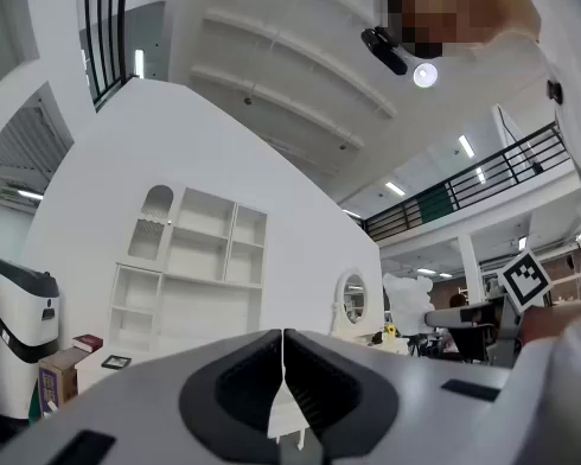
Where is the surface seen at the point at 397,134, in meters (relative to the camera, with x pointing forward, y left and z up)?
(4.672, -3.244, 2.968)

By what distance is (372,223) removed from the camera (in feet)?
16.520

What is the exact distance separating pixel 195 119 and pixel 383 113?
532.3cm

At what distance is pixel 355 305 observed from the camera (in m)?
2.151

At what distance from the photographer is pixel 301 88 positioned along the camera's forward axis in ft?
13.544

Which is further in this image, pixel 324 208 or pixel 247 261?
pixel 324 208

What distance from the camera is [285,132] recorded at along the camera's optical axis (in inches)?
195.96

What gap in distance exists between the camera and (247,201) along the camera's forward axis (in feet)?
5.593

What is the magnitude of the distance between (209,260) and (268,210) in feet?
2.525

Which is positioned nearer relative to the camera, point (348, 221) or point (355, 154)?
point (348, 221)

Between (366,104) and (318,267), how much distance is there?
5133 mm

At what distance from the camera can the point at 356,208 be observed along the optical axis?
693.0cm

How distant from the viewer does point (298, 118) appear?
15.503ft

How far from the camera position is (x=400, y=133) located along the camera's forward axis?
181.67 inches

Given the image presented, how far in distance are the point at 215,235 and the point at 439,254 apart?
19.976 ft

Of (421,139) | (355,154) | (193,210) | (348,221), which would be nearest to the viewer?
(193,210)

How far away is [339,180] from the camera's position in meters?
6.391

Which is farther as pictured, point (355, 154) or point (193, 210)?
point (355, 154)

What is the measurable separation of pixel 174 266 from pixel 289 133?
200.37 inches

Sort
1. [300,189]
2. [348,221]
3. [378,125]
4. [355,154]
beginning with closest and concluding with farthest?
1. [300,189]
2. [348,221]
3. [378,125]
4. [355,154]

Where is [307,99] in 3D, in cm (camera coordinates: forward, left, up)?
(441.4, -52.0, 374.3)

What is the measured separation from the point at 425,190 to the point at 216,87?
5.925 m

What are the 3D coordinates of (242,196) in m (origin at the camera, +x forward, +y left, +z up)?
(1.699, 0.467, 0.359)
